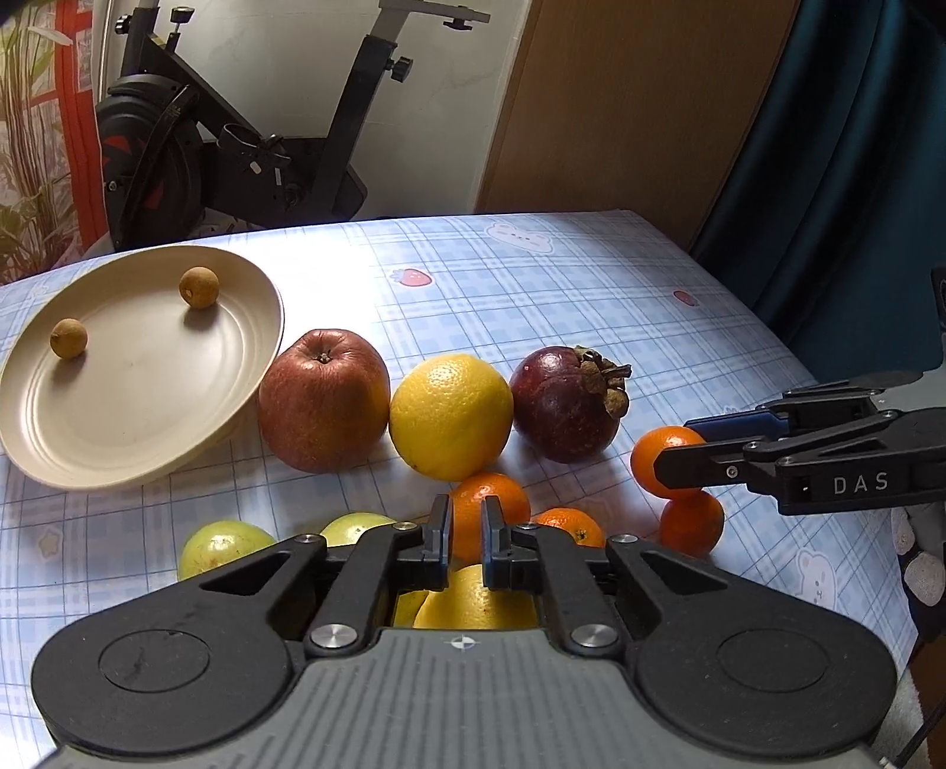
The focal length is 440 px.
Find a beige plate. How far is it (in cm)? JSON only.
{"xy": [162, 377], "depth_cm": 20.9}
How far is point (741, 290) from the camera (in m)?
0.53
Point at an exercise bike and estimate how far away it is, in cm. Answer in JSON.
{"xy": [162, 174], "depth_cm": 76.1}
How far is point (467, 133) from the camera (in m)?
1.00
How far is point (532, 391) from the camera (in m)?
0.21
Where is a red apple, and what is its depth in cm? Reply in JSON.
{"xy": [326, 391], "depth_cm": 16.7}
